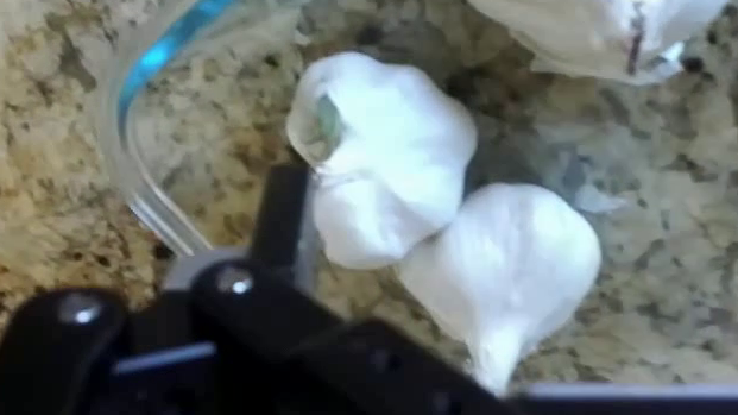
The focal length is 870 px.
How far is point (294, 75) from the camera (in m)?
0.247
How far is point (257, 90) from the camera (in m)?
0.252
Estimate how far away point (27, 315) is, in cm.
10.5
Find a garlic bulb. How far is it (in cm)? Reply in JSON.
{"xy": [377, 127], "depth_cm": 20.2}
